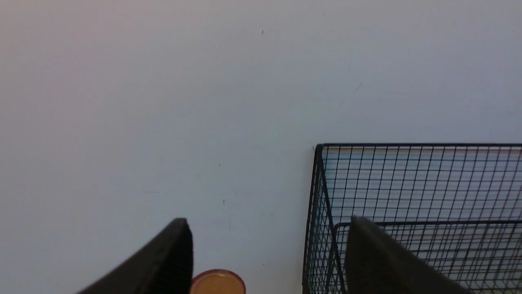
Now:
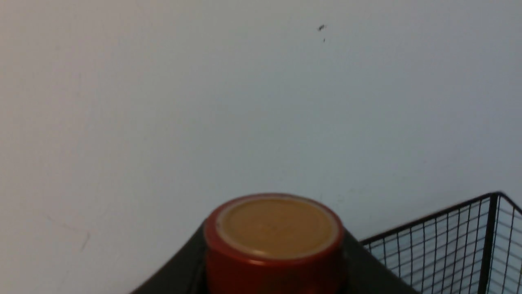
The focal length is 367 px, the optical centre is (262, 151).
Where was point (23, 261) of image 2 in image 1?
[327, 88]
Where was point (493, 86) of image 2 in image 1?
out of view
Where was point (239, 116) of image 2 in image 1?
[460, 40]
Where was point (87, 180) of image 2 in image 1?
[371, 54]
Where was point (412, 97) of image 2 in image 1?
out of view
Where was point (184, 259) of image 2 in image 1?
on the gripper
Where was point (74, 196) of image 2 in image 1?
[362, 60]
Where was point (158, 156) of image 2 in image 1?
[408, 51]
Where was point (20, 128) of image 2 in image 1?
[355, 17]
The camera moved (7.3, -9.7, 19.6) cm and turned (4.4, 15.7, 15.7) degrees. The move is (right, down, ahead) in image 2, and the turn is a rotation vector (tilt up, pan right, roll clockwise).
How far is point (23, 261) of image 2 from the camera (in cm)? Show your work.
In image 1: (327, 88)
Lens distortion: small
Without the rotation = (327, 88) rotated by (-4.4, -15.7, -15.7) degrees = (211, 115)
Shift in x = 211 - 23 = 188 px
Pixels from centre = 211 - 262 = -51 px
Depth = (focal length * move right - pixels from centre * move ahead) / shift = (367 * 7.3 - (-51) * 19.6) / 188 = (2679.1 - (-999.6)) / 188 = 3678.7 / 188 = 19.6 cm
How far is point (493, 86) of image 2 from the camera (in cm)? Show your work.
In image 1: out of view, so can't triangulate
Estimated depth ~ 33.4 cm
